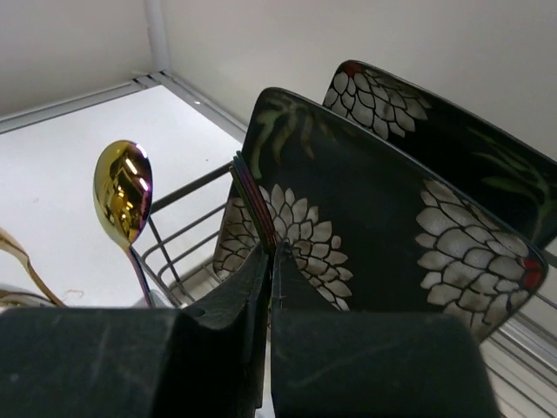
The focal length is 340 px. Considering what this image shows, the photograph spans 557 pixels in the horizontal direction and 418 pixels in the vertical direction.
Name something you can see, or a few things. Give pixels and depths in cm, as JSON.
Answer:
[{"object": "black floral plates", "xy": [348, 235], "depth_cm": 23.6}]

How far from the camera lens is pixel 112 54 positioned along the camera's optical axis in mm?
632

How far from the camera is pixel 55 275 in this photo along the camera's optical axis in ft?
1.177

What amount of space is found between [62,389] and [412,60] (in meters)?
0.397

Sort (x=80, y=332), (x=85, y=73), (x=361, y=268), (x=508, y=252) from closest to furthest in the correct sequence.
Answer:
(x=80, y=332) < (x=508, y=252) < (x=361, y=268) < (x=85, y=73)

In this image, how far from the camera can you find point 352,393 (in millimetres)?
29

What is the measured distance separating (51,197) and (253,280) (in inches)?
17.24

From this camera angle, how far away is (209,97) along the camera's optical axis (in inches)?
25.51

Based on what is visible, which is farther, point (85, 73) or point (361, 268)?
point (85, 73)

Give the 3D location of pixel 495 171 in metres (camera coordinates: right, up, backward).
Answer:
(0.144, 0.024, -0.232)

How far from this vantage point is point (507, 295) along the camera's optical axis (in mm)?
170

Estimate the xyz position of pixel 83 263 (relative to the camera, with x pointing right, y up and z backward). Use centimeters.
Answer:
(-22.4, -6.3, -37.3)

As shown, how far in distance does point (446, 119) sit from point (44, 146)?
522mm

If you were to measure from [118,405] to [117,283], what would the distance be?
0.380m

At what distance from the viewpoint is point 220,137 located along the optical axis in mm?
558

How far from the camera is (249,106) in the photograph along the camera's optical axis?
58.1cm

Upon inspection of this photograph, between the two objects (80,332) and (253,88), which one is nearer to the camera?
(80,332)

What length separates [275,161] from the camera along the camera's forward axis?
25.1 centimetres
